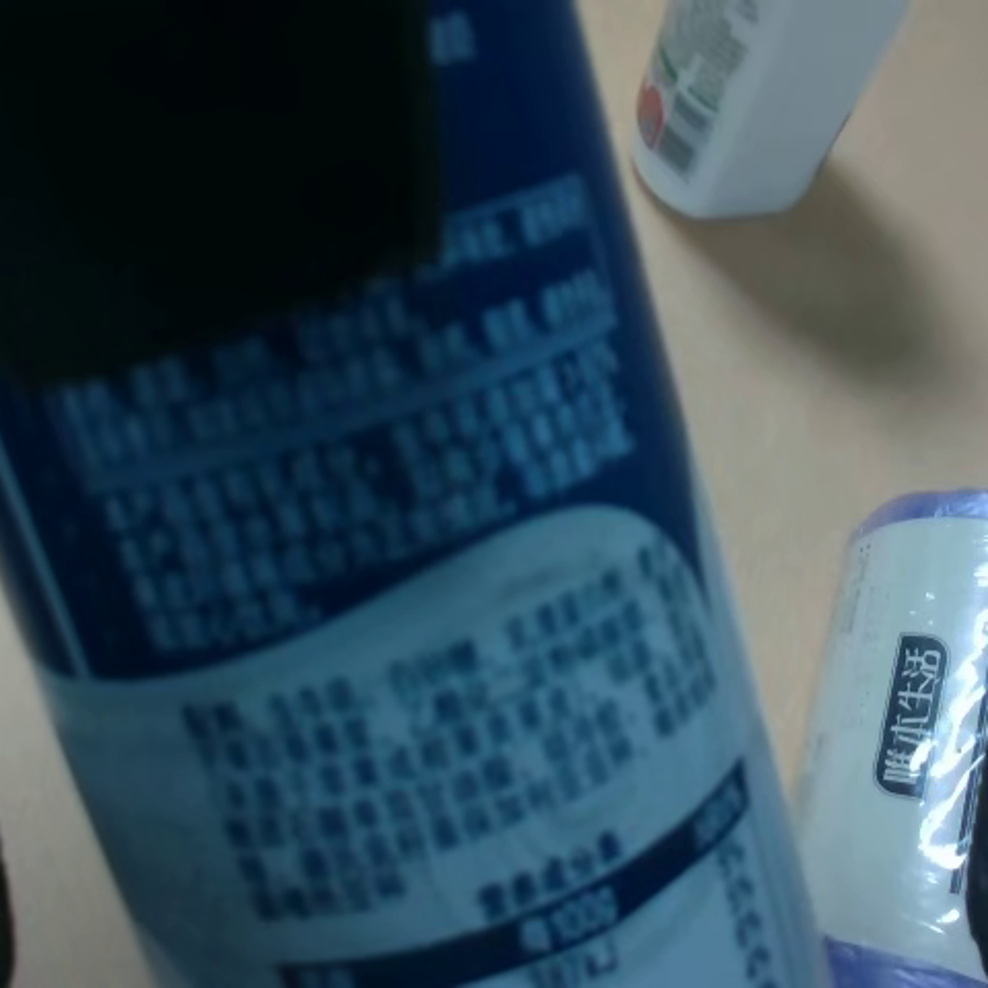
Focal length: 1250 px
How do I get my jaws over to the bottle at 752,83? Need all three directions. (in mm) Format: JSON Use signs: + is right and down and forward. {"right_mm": 86, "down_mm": -46, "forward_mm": 238}
